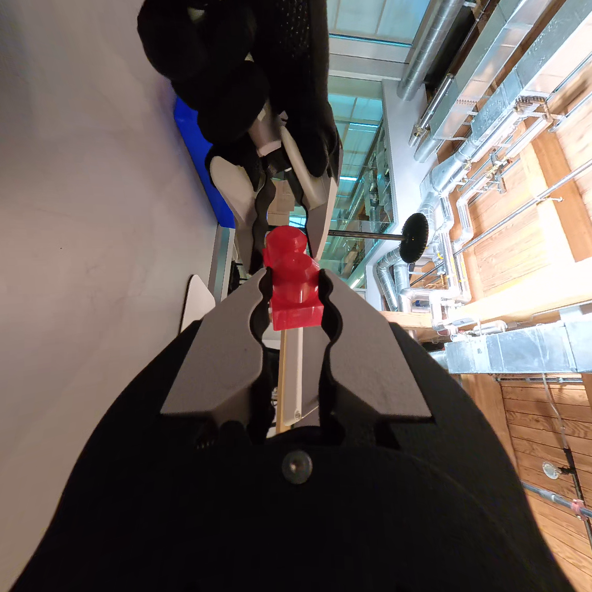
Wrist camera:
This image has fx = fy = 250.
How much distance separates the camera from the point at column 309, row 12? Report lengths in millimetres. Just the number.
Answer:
140
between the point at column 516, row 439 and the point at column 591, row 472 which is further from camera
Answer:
point at column 516, row 439
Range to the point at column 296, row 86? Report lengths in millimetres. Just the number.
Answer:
153
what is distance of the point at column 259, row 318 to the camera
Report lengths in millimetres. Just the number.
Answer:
101
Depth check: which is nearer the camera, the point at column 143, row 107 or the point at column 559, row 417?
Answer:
point at column 143, row 107
